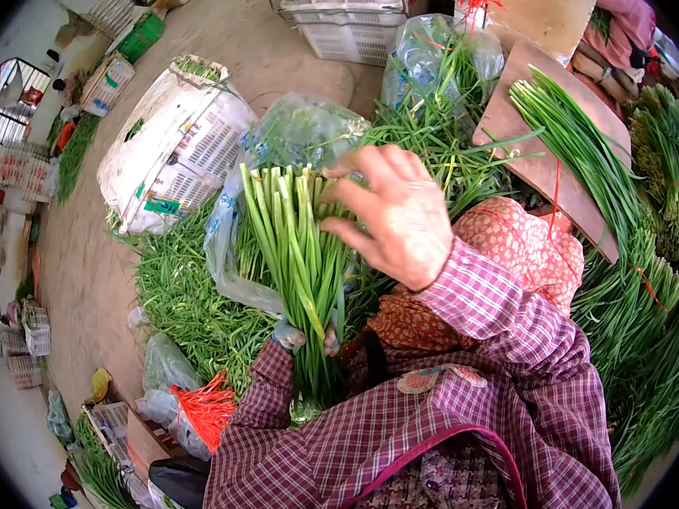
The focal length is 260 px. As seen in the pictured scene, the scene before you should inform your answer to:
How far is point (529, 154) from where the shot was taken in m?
0.345

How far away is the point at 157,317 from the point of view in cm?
93.9

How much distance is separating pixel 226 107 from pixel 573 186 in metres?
0.961

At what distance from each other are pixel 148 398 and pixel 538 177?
1440mm

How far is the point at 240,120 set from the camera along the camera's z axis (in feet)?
2.518

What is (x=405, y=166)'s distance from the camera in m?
0.197

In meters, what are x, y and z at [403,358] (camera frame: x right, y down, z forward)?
(0.104, 0.170, 0.393)

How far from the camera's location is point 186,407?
2.223 feet

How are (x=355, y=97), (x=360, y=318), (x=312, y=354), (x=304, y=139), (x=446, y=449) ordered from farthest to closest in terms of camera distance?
(x=355, y=97) > (x=360, y=318) > (x=304, y=139) > (x=312, y=354) > (x=446, y=449)

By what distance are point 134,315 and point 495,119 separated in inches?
63.59

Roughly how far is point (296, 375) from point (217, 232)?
46.7 cm

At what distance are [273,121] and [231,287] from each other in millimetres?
455

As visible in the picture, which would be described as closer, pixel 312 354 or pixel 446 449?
pixel 446 449

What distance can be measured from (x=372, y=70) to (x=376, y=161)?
0.928 m

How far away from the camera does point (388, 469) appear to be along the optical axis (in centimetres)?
14.9

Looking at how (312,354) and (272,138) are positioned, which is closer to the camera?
(312,354)

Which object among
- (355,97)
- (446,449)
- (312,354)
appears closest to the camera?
(446,449)

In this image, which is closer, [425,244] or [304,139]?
[425,244]

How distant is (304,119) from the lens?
1.942 ft

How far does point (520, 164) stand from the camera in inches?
14.29

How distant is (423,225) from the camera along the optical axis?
0.631ft

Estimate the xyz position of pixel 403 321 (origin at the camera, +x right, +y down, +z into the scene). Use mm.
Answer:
(109, 114, 428)

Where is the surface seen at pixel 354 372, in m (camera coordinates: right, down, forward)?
(0.027, 0.214, 0.437)
